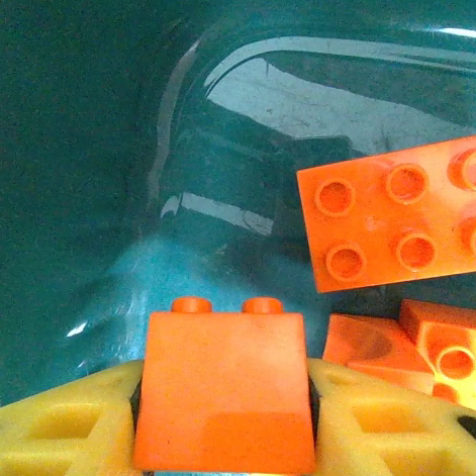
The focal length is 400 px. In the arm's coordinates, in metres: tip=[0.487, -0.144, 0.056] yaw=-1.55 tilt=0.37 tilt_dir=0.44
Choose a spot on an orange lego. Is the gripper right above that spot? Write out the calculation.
Orange lego: pixel (224, 391)
Going straight down, the gripper lands at: (225, 378)
Offset right in the image ≈ 0.003 m
Offset up in the image ≈ 0.008 m (measured in the arm's xy plane; from this camera angle, the point appears below the landing spot)
Image right, in the arm's axes = (cos(yaw), sin(yaw)) = (cos(-1.55), sin(-1.55)) = (0.021, -1.000)
Image up, in the arm's axes = (-sin(yaw), cos(yaw)) = (1.000, 0.021)
Move = offset right · image right + offset up · image up = 0.003 · (0.021, -1.000) + 0.008 · (1.000, 0.021) = (0.008, -0.003) m
Goal = tip + move = (0.487, -0.144) + (0.008, -0.003) = (0.495, -0.147) m
Distance to move = √(0.008² + (-0.003)²) = 0.009 m
Lined up (within 0.02 m)? 0.009 < 0.02, so yes
